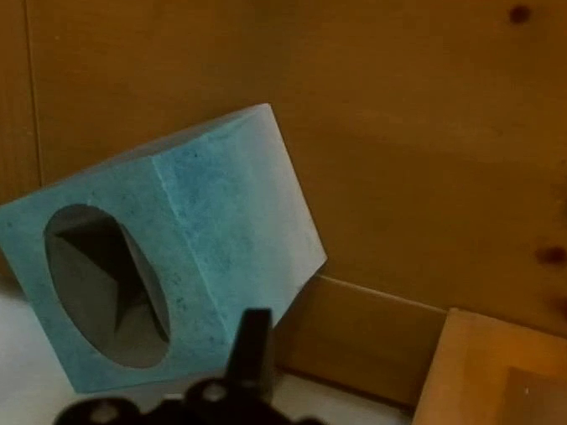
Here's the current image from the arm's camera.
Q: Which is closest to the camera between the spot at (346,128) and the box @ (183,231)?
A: The box @ (183,231)
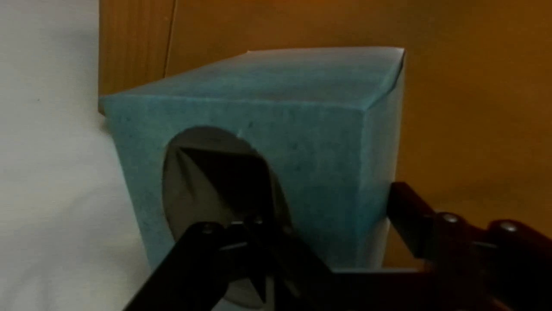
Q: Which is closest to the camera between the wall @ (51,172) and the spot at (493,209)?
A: The spot at (493,209)
